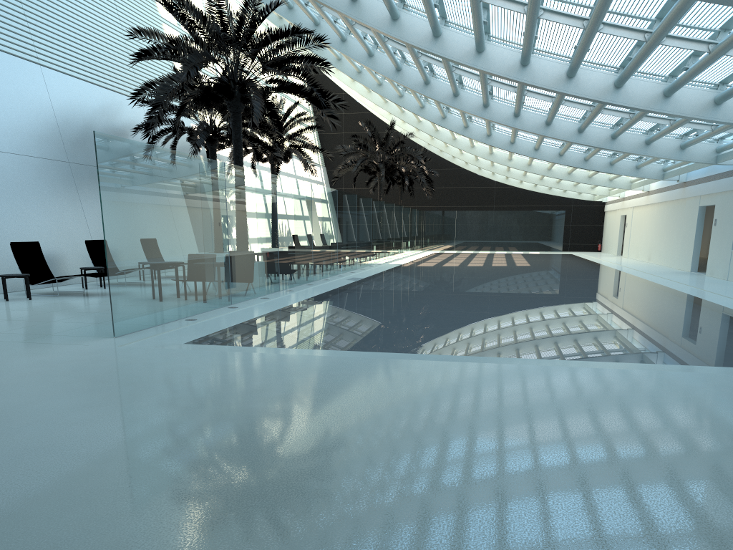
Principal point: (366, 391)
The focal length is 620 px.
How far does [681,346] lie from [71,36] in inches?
748

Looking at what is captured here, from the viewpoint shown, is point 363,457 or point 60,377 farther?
point 60,377

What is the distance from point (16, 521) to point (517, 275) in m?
19.7

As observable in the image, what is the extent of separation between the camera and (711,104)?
1223cm

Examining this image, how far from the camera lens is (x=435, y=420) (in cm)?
494

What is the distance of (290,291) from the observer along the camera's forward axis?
591 inches

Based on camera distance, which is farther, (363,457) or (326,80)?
(326,80)

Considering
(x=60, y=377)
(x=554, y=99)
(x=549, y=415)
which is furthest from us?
(x=554, y=99)

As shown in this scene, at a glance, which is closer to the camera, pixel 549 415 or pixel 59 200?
pixel 549 415

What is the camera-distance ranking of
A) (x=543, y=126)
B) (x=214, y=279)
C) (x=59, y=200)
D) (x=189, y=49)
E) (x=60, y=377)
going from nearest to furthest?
(x=60, y=377) < (x=214, y=279) < (x=189, y=49) < (x=59, y=200) < (x=543, y=126)

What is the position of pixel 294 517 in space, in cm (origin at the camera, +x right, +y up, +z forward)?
(-38, -66, 326)

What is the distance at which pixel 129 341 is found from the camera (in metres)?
8.32

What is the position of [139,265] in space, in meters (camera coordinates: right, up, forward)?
(-3.29, 1.82, 9.03)

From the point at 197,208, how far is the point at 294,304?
2.93 meters

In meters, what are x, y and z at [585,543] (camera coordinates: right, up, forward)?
(1.06, -0.73, 3.01)

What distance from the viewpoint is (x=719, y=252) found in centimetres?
1954

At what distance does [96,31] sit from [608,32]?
16640mm

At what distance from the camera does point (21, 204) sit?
15.2m

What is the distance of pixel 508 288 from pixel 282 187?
628 centimetres

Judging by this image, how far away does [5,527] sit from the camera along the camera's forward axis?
10.3 ft

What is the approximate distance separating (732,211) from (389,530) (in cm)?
1980

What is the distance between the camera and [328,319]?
1066 cm

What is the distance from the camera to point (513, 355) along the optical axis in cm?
769
